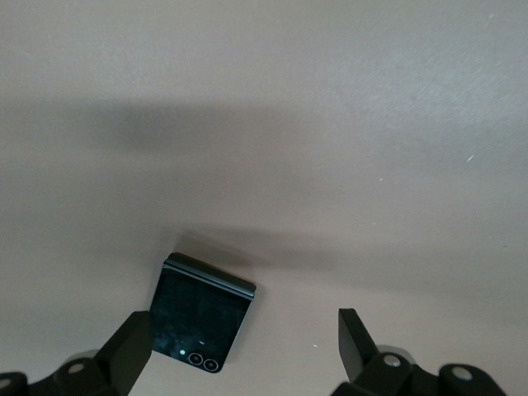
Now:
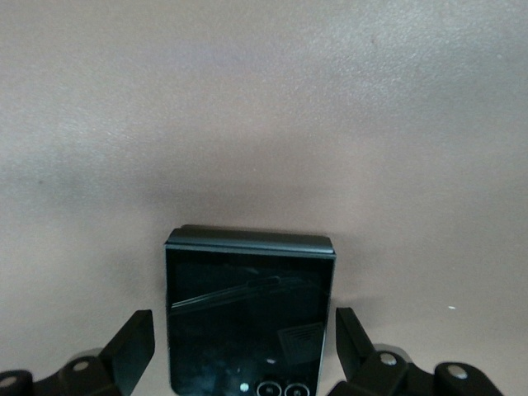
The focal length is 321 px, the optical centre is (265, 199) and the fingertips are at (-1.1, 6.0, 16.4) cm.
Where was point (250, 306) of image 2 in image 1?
[200, 309]
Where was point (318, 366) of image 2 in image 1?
[226, 353]
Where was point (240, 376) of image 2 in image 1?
[182, 345]
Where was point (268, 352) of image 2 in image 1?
[201, 337]
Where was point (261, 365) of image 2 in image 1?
[195, 343]
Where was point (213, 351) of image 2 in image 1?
[171, 327]
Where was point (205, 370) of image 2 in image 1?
[163, 336]
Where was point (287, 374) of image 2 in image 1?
[208, 352]
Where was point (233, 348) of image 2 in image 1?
[183, 329]
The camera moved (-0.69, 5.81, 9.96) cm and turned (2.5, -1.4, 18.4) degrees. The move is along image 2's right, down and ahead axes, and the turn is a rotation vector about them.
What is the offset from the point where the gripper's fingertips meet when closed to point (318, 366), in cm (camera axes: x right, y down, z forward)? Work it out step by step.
Same point in image 1: (226, 353)
Lens distortion: small
Without the rotation = (226, 353) rotated by (-2.5, 1.4, -18.4) degrees = (287, 374)
Parallax in x = 287 − 318 = -31 px
Pixels from centre = 287 − 265 = 22 px
Depth = (focal length × move right − pixels from centre × move ahead) ÷ parallax = (321 × (-0.69) − 22 × 9.96) ÷ (-31) = (-221.49 − 219.12) ÷ (-31) = -440.61 ÷ (-31) = 14.2 cm
Right of the camera = (x − centre x) × depth ÷ focal length = (318 − 265) × 14.2 ÷ 321 = 2.3 cm
Down from the camera = (y − centre y) × depth ÷ focal length = (366 − 199) × 14.2 ÷ 321 = 7.4 cm
Offset = (right, down, depth) − fingertips = (2.3, 7.4, 14.2) − (-1.1, 6.0, 16.4) = (3.4, 1.4, -2.2) cm
If I closed now, would that point be between the fingertips? maybe
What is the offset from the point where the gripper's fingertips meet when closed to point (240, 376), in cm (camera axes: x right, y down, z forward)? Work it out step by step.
Same point in image 1: (182, 345)
Lens distortion: small
Without the rotation = (182, 345) rotated by (-2.5, 1.4, -18.4) degrees = (242, 379)
Parallax in y = 379 − 376 = 3 px, too small to triangulate
Estimated depth ≈ 14.8 cm
Right of the camera = (x − centre x) × depth ÷ focal length = (240 − 265) × 14.8 ÷ 321 = -1.2 cm
Down from the camera = (y − centre y) × depth ÷ focal length = (376 − 199) × 14.8 ÷ 321 = 8.2 cm
Offset = (right, down, depth) − fingertips = (-1.2, 8.2, 14.8) − (-1.1, 6.0, 16.4) = (-0.1, 2.2, -1.6) cm
If I closed now, would that point be between the fingertips? no
